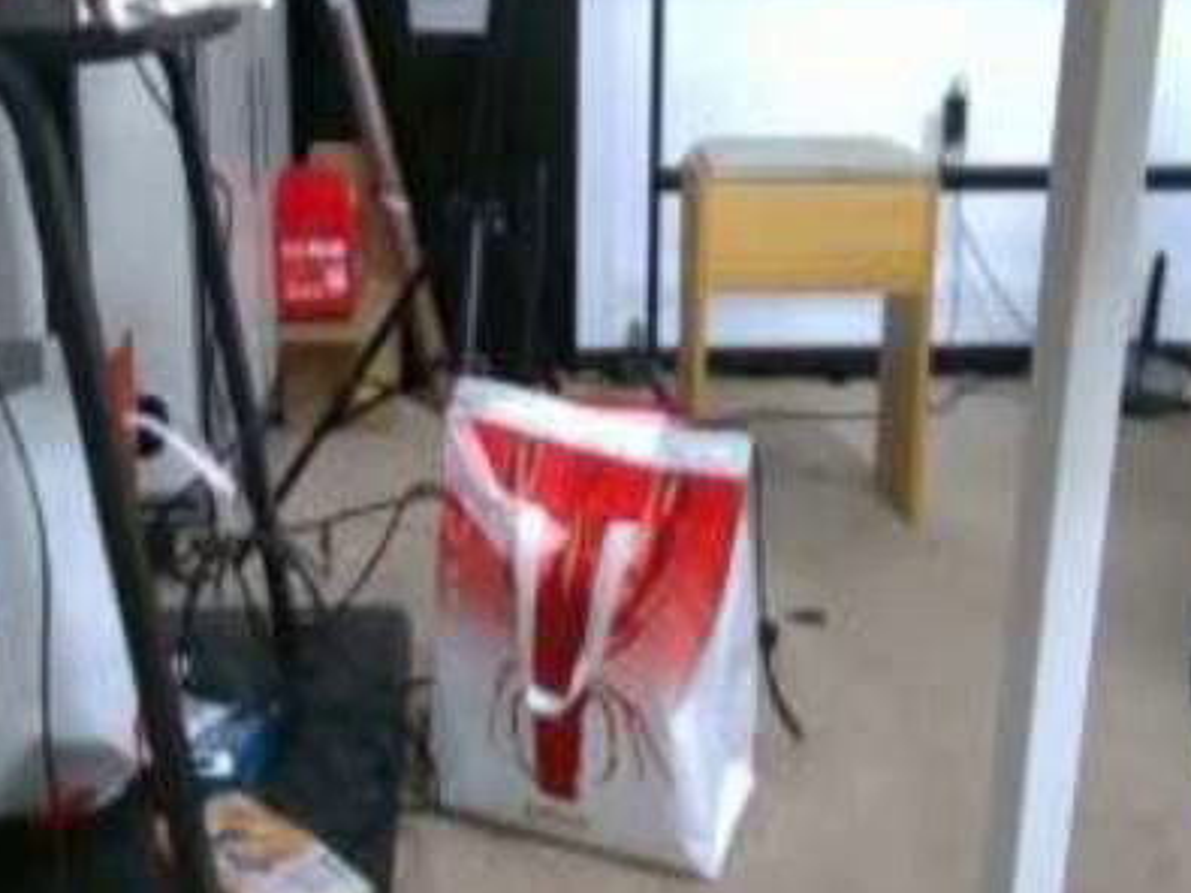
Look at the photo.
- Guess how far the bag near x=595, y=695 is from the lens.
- 4.3 ft
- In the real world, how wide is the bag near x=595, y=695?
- 1.0 ft
